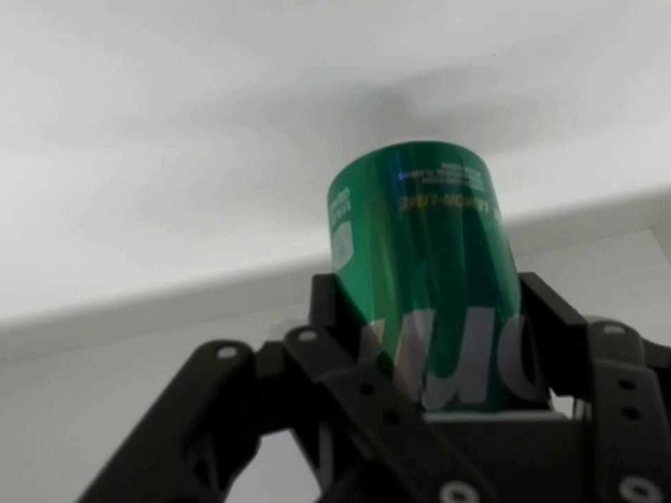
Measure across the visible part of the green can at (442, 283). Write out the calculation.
True span ≈ 4.8 cm
Endpoints: (352, 309), (513, 264)
Span in pixels = sqrt((513 - 352)^2 + (309 - 264)^2) = 167 px
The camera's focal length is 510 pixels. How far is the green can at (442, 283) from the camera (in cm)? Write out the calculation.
Distance from the camera = focal length * true span / span in pixels = 510 * 4.8 / 167 = 14.7 cm
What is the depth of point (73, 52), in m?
0.178
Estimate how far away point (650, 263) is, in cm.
44.8
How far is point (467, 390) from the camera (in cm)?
12.0
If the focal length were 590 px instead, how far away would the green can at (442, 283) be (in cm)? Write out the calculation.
Distance from the camera = focal length * true span / span in pixels = 590 * 4.8 / 167 = 17.0 cm
